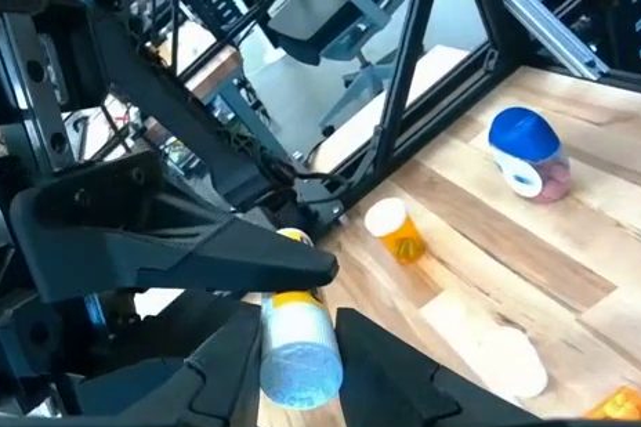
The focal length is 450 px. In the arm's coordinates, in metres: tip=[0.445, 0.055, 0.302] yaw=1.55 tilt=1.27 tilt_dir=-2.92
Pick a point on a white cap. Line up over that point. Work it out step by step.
White cap: at (386, 216)
Where the gripper would land: (305, 330)
Error right in the picture ≈ -0.031 m (as if seen from straight overhead; perspective puts the point's pixel right of the landing spot)
Error up in the picture ≈ 0.315 m
Picture right, in the arm's axes = (cos(yaw), sin(yaw)) = (cos(1.55), sin(1.55)) = (0.021, 1.000)
Picture up, in the arm's axes = (-sin(yaw), cos(yaw)) = (-1.000, 0.021)
Move = error right × picture right + error up × picture up = -0.031 × (0.021, 1.000) + 0.315 × (-1.000, 0.021) = (-0.316, -0.024) m
Goal = tip + move = (0.445, 0.055) + (-0.316, -0.024) = (0.129, 0.031) m
Length of the move = √((-0.316)² + (-0.024)²) = 0.317 m
Lined up already (within 0.02 m)? 0.317 ≥ 0.02, so no
